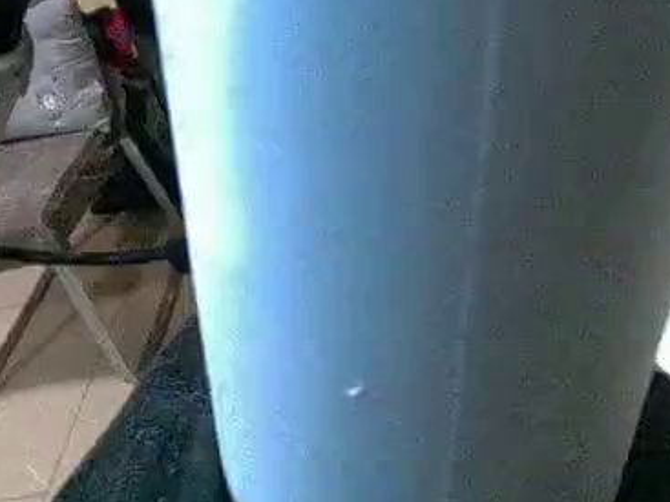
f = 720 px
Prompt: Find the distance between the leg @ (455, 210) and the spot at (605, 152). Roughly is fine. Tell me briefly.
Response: A string stretched from the leg @ (455, 210) to the spot at (605, 152) would measure 10mm.

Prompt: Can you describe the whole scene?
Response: A large, smooth surface with a bluish-grey sheen fills most of the view, with a bright glare along its left side and a small white mark near the bottom. To the left there is a piece of furniture with slanted legs on a tiled floor, along with a dark cable. Dark fabric shows at the bottom, beside the large surface.

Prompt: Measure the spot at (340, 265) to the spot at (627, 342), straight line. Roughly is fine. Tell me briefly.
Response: The distance separating the spot at (340, 265) and the spot at (627, 342) is roughly 24mm.

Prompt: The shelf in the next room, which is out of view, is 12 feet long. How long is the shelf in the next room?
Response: The shelf in the next room is 12 feet long.

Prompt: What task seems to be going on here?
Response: The task isn't clear, but the camera is looking closely at a large, smooth bluish-grey surface.

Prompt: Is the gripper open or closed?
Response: I can't tell, because no gripper fingers can be clearly made out in the photo.

